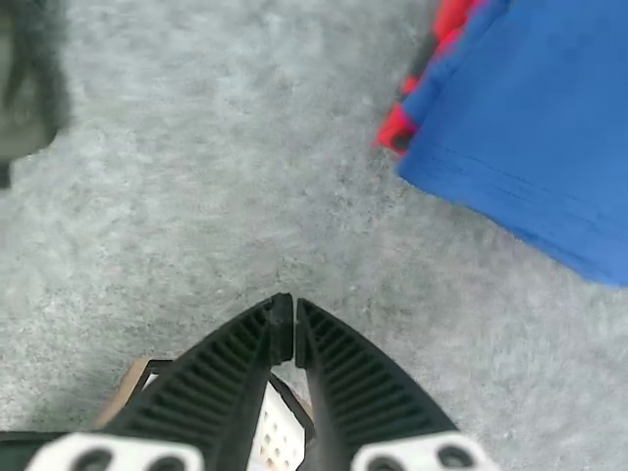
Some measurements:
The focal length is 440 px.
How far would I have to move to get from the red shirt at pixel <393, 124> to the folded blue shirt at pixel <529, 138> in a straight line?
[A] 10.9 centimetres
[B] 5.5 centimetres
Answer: B
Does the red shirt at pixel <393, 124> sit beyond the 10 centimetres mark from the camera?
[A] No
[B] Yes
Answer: B
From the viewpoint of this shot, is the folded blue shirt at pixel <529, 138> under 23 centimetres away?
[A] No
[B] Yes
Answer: B
